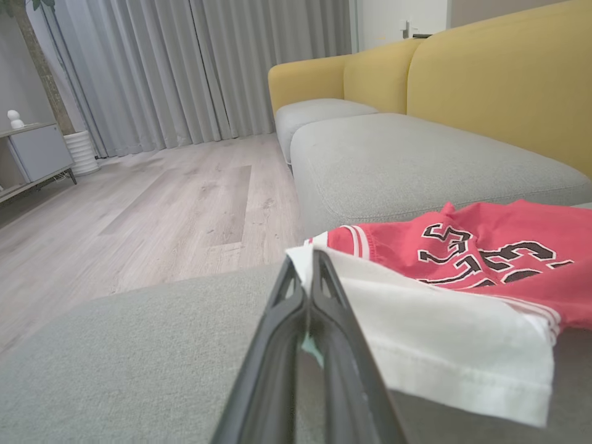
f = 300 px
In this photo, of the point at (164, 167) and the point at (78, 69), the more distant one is the point at (78, 69).
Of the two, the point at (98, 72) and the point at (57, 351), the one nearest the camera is the point at (57, 351).
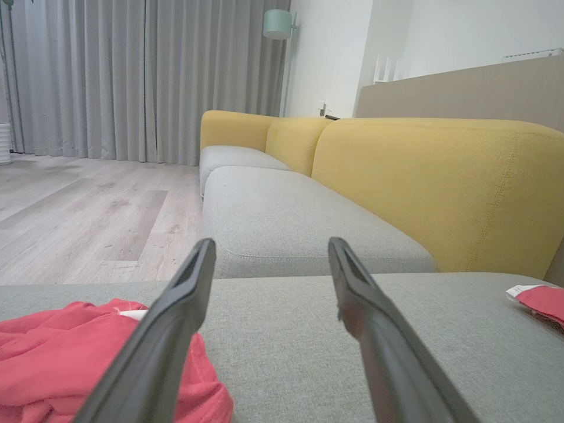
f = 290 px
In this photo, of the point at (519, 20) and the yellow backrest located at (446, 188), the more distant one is the point at (519, 20).
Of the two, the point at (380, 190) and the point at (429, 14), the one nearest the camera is the point at (380, 190).
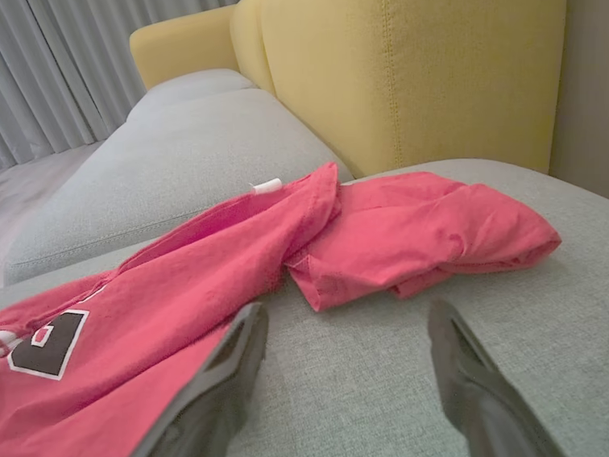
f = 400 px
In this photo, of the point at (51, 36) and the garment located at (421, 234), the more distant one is the point at (51, 36).
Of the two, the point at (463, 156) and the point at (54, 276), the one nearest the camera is the point at (54, 276).
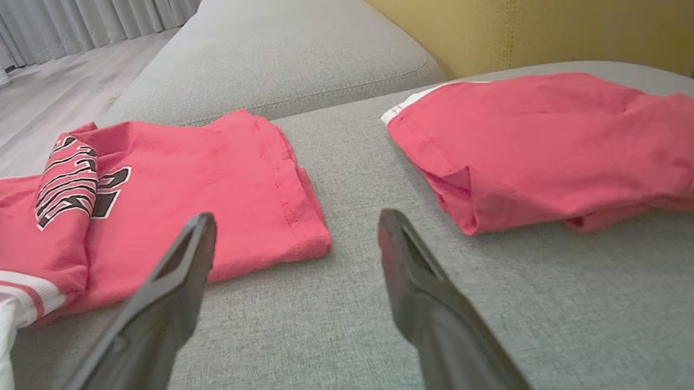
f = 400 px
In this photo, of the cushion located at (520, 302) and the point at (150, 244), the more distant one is the point at (150, 244).
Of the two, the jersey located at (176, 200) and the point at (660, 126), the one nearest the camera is the point at (660, 126).
